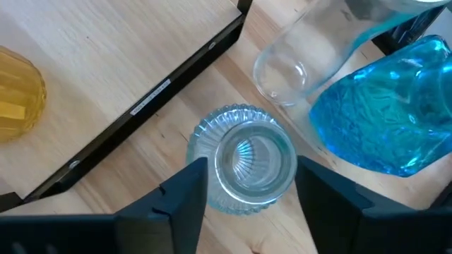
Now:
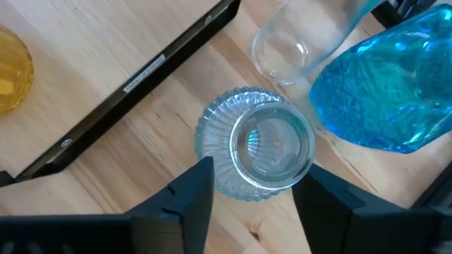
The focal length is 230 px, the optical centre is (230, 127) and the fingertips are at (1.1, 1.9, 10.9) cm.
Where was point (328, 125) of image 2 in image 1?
[329, 145]
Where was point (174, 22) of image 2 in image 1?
[179, 48]
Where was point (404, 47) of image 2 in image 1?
[398, 76]
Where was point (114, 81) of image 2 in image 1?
[121, 105]
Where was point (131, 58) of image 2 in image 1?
[139, 82]
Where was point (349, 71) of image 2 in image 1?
[347, 97]
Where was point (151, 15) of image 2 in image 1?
[158, 43]
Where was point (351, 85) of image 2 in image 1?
[349, 109]
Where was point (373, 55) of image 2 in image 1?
[369, 82]
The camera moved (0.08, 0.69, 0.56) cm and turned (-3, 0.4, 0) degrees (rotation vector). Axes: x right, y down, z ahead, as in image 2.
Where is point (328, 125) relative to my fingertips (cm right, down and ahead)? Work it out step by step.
In image 1: (329, 145)
Lens distortion: small
Without the rotation = (329, 145) rotated by (3, -0.4, 0) degrees = (327, 133)
Disparity in y = 133 − 125 = 8 px, too small to triangulate
Depth by eye ≈ 19.5 cm
Right of the camera = (x − centre x) × depth / focal length = (328 − 230) × 19.5 / 230 = 8.3 cm
Down from the camera = (y − centre y) × depth / focal length = (125 − 127) × 19.5 / 230 = -0.2 cm
Offset = (right, down, depth) − fingertips = (8.3, -0.2, 19.5) − (1.1, 1.9, 10.9) = (7.2, -2.1, 8.6) cm
Is that point where the fingertips would close? no
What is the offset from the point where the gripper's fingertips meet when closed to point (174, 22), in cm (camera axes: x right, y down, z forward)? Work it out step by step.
In image 1: (179, 48)
Lens distortion: small, but the parallax is too slight for a reliable depth
Depth by eye ≈ 15.7 cm
Right of the camera = (x − centre x) × depth / focal length = (174 − 230) × 15.7 / 230 = -3.8 cm
Down from the camera = (y − centre y) × depth / focal length = (22 − 127) × 15.7 / 230 = -7.2 cm
Offset = (right, down, depth) − fingertips = (-3.8, -7.2, 15.7) − (1.1, 1.9, 10.9) = (-4.9, -9.1, 4.8) cm
Is that point where the fingertips would close? no
